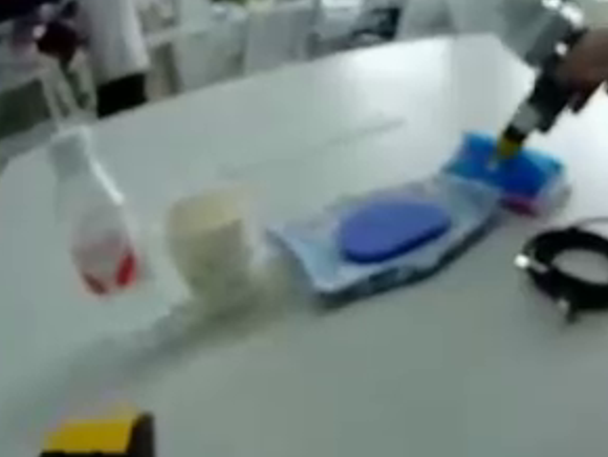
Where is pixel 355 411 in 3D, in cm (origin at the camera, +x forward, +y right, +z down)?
(25.8, 2.9, 11.3)

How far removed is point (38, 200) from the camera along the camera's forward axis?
652mm

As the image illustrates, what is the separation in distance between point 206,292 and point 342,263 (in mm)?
116

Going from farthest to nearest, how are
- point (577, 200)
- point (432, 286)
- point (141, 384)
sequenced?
1. point (577, 200)
2. point (432, 286)
3. point (141, 384)

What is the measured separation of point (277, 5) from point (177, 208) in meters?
1.554

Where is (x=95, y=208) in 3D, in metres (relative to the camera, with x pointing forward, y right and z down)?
(0.277, -0.141, -0.013)

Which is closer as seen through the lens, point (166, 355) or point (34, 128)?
point (166, 355)

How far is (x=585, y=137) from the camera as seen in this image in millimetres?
549

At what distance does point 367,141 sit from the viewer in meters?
0.624

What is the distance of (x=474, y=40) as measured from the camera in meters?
1.286

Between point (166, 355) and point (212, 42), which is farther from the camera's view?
point (212, 42)

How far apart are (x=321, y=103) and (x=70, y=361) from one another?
2.111 ft

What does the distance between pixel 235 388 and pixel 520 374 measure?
0.191 metres

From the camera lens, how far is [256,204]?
50.8cm

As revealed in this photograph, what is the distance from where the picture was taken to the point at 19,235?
556 millimetres

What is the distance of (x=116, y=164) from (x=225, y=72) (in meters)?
2.572

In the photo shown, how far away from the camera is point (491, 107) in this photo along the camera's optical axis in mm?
692

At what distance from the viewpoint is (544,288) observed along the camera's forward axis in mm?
311

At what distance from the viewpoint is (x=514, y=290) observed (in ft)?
1.056

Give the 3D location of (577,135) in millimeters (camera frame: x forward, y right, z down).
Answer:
(558, 398, -142)

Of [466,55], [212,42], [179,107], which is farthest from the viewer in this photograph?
[212,42]

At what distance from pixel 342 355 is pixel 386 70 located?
857mm

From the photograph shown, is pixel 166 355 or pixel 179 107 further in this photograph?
pixel 179 107
